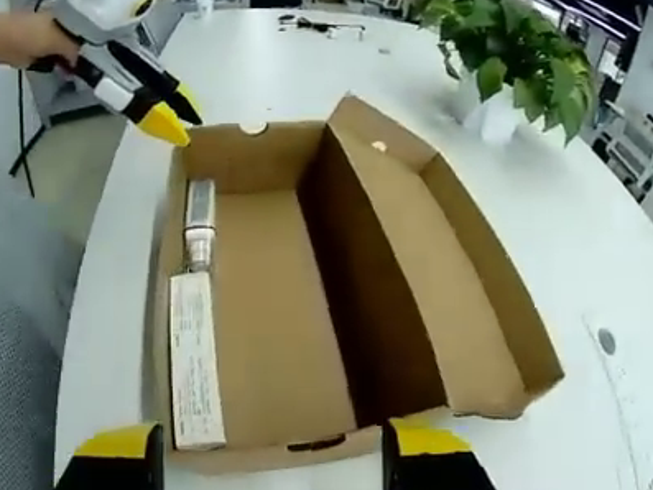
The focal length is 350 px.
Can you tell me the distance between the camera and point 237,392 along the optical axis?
0.233 meters

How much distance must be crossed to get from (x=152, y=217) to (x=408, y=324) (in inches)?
11.14

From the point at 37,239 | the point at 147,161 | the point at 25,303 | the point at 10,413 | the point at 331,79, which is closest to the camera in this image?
the point at 10,413

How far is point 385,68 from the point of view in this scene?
0.803 meters

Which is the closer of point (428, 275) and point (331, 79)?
point (428, 275)

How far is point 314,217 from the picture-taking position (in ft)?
1.199

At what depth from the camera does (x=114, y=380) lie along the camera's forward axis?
0.713 ft

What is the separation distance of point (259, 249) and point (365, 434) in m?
0.215

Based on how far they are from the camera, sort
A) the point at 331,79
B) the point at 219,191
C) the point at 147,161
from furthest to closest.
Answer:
the point at 331,79, the point at 147,161, the point at 219,191

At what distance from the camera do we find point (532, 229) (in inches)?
17.35

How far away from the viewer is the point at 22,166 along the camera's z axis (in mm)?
1521

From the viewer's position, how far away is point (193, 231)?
0.294 metres

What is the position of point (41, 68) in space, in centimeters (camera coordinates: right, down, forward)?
(-25.9, -18.2, 21.5)

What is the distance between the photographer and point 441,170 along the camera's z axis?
0.403 metres

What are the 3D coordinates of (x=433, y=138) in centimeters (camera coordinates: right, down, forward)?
(18.7, -18.2, 55.7)

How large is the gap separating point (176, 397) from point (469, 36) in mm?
637

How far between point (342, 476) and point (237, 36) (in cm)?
107.4

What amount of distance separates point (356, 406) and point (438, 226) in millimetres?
204

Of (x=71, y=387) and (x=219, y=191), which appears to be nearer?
(x=71, y=387)

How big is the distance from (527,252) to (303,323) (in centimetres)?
31.6

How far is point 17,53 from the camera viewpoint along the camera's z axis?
0.578ft

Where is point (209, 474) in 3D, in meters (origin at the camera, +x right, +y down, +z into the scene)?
(-0.073, 0.153, 0.184)
